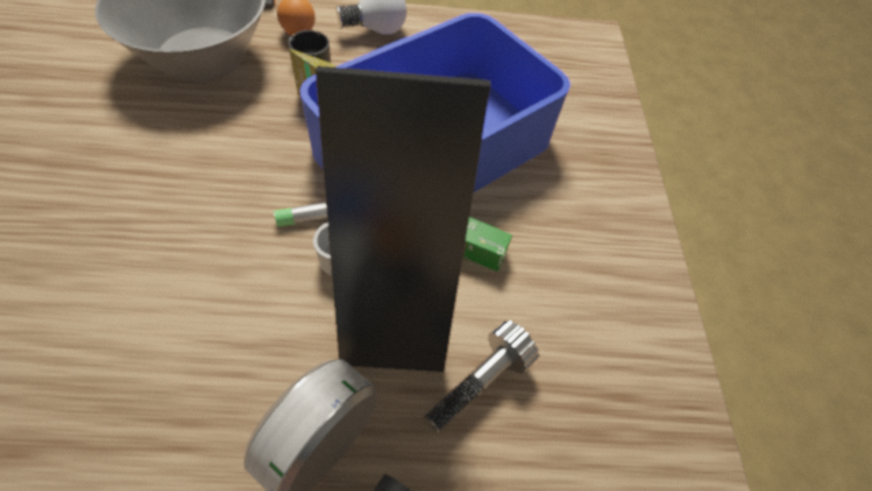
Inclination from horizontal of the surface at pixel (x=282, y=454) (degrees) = 34°
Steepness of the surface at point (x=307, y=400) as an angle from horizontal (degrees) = 6°
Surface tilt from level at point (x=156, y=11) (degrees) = 60°
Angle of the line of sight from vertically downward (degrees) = 33°
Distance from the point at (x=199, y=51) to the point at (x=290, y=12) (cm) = 12.7 cm
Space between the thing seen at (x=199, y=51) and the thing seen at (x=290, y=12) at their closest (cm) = 2.6 cm
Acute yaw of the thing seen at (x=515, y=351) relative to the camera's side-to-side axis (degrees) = 43°
